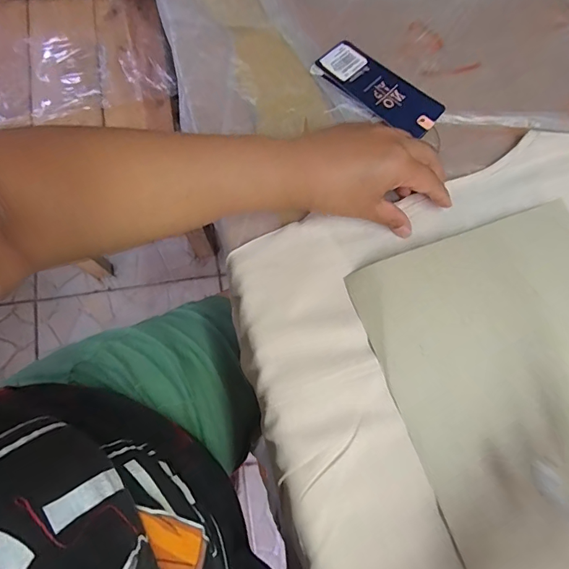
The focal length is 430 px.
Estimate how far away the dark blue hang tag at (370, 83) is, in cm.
38.0
